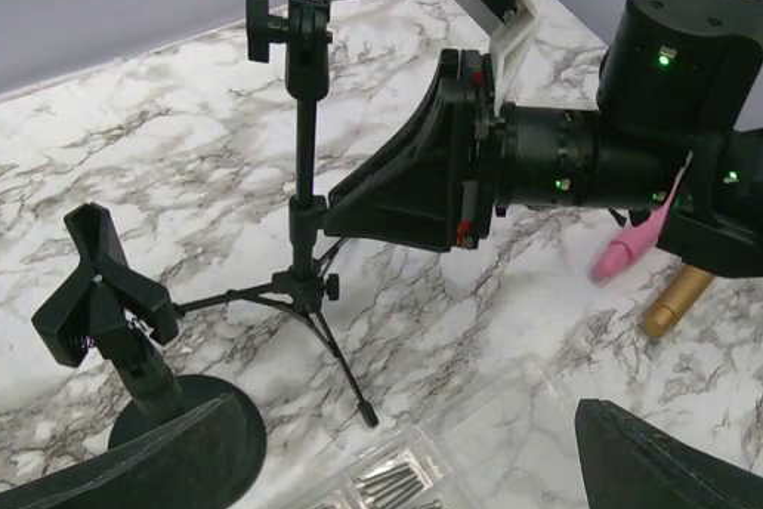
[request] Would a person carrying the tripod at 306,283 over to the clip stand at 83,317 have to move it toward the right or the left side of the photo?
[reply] left
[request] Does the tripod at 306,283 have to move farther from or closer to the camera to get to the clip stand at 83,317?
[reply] closer
